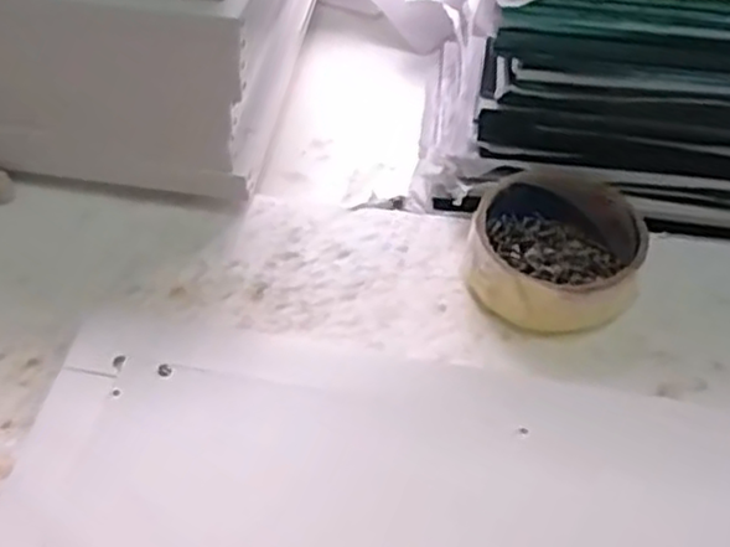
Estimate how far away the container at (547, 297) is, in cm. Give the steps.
Edge pixels: (463, 255), (646, 255)
Physical span ≈ 9.4 cm
Span in pixels = 646 - 463 = 183 px
Focal length ≈ 840 px
Depth = focal length · physical span / span in pixels = 840 · 9.4 / 183 = 43.1 cm
